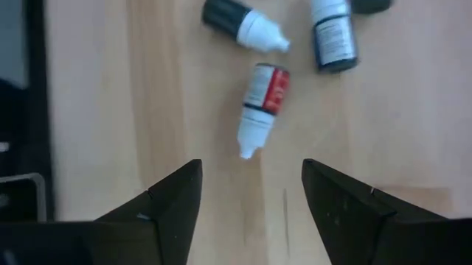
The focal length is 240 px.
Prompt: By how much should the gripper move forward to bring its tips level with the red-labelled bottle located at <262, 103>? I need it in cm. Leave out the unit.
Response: 2

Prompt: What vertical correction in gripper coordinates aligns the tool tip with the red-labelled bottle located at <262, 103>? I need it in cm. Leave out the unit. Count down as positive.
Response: -3

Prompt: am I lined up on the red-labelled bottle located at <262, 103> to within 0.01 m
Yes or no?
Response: No.

